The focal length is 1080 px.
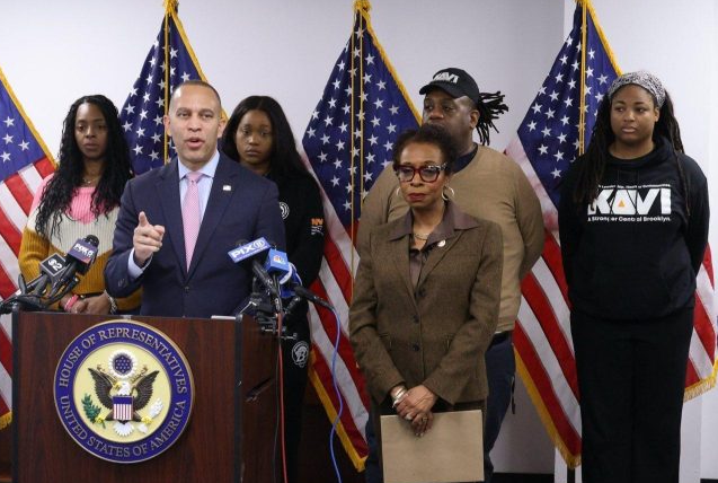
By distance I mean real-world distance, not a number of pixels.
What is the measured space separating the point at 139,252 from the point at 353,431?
2.11 meters

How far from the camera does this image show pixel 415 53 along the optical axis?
541 centimetres

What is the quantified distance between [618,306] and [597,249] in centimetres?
22

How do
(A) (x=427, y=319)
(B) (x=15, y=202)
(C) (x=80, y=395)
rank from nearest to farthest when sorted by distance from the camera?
(C) (x=80, y=395), (A) (x=427, y=319), (B) (x=15, y=202)

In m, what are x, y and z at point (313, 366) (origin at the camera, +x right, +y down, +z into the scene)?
(-0.20, 0.57, 4.90)

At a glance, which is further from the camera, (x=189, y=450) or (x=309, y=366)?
(x=309, y=366)

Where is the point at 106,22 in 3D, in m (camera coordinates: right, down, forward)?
(-1.29, -1.12, 5.60)

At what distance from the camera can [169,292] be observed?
3181mm

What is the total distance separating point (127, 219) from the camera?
3.28m

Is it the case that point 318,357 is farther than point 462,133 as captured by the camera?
Yes

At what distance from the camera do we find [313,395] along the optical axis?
5278 millimetres

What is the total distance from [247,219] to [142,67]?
2.16 m

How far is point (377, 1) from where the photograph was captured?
5415 mm

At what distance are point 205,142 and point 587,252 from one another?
150 centimetres

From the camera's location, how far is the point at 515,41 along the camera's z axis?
17.5ft

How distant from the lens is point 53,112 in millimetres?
5646

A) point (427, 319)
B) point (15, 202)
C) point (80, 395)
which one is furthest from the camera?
point (15, 202)

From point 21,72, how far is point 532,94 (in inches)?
103

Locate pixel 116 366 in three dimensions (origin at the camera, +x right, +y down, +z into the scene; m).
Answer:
(-0.58, 0.30, 2.58)

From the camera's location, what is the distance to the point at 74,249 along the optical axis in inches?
108

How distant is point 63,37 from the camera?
222 inches

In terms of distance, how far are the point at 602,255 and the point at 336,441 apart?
1942 millimetres

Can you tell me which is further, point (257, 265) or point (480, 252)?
point (480, 252)
